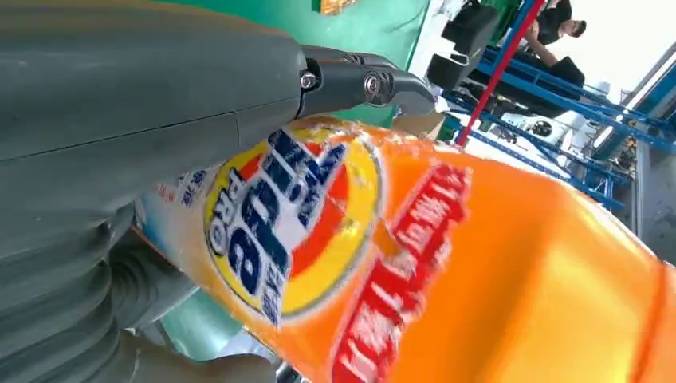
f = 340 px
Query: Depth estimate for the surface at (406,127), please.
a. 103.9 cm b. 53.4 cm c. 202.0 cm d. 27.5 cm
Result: a
